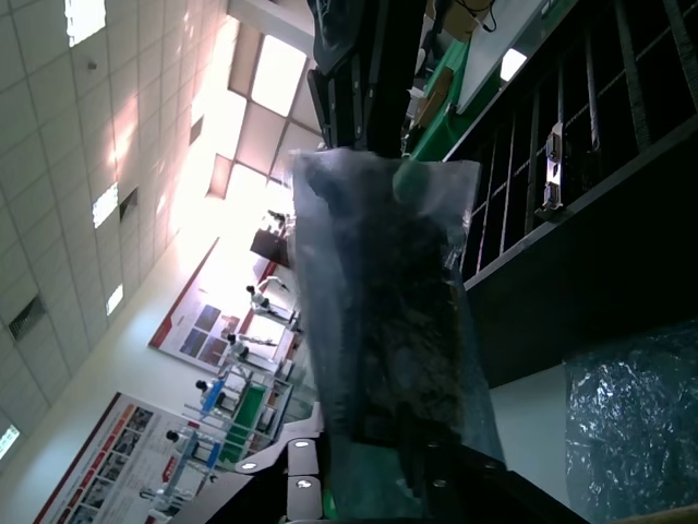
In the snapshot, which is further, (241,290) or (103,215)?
(241,290)

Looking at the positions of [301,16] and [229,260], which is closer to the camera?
[301,16]

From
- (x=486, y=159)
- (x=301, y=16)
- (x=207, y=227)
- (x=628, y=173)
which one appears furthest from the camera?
(x=207, y=227)

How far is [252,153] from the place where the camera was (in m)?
8.613

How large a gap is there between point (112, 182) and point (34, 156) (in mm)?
1582

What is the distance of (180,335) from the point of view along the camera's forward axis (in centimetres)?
763.4

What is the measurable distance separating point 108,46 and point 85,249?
263.8 centimetres

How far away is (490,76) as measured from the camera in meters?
1.581

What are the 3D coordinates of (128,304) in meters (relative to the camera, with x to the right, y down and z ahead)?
(-3.962, 0.795, 7.727)

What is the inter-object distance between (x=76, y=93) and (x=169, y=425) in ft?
15.844

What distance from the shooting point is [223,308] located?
8.054 metres

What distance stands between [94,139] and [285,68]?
12.261 ft

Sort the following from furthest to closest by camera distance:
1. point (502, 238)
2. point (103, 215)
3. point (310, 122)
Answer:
point (310, 122) > point (103, 215) > point (502, 238)

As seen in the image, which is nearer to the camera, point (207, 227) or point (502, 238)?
point (502, 238)

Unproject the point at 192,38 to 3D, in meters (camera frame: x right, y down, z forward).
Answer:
(-2.230, -3.210, 6.151)

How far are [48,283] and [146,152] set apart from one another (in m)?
2.266

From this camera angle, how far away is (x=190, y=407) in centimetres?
656.4

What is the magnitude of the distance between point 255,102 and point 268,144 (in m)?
0.825

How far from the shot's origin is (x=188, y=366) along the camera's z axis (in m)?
7.374

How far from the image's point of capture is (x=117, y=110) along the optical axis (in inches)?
201.93

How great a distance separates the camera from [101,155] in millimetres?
5200

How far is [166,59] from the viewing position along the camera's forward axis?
5704 millimetres

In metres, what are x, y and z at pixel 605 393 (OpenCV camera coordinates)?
(0.219, 0.112, 0.357)
